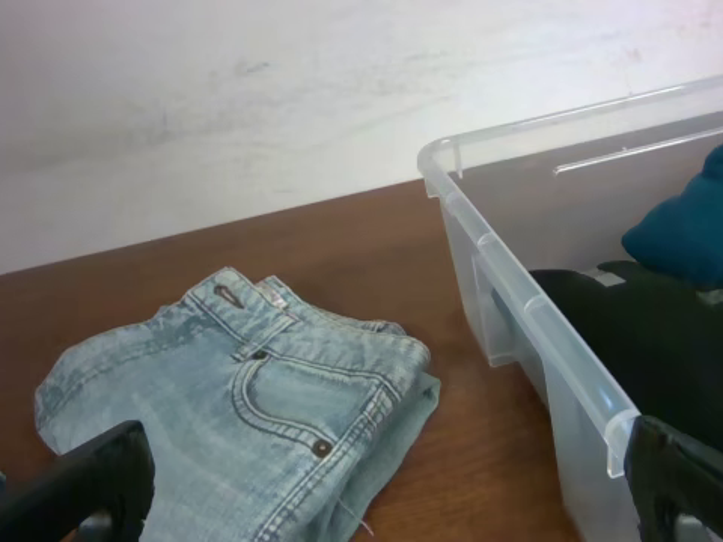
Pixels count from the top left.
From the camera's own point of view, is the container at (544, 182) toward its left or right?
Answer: right
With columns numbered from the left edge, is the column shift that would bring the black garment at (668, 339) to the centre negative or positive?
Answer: negative
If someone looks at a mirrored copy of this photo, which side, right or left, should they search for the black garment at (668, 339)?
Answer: left
